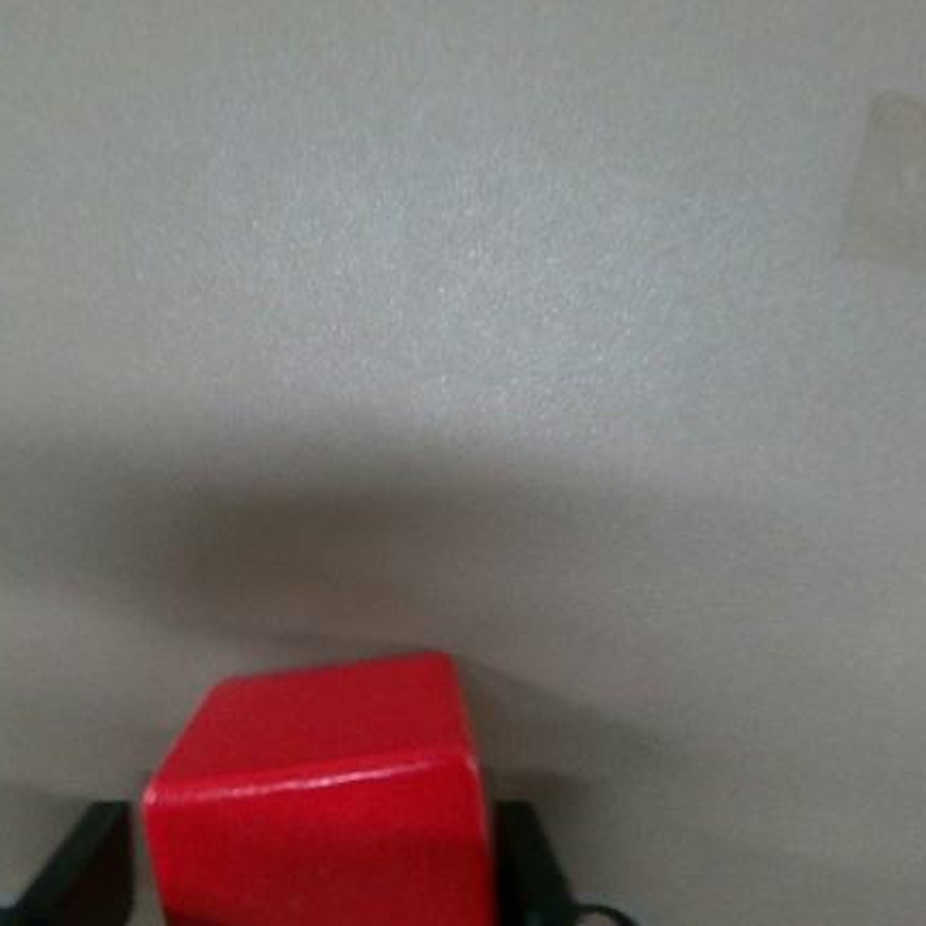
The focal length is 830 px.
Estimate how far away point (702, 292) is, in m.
0.149
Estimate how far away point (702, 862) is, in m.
0.164
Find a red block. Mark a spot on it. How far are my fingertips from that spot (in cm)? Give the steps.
Where the fingertips would meet: at (310, 838), depth: about 16.4 cm
Red block: at (316, 815), depth: about 11.6 cm
Forward = object depth - fingertip depth = 11.6 - 16.4 = -4.8 cm
Right of the fingertips: about 0.4 cm
Down from the fingertips: about -2.1 cm
Distance = sqrt(forward^2 + right^2 + down^2) = sqrt((-4.8)^2 + 0.4^2 + (-2.1)^2) = 5.3 cm
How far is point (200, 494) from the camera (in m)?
0.158
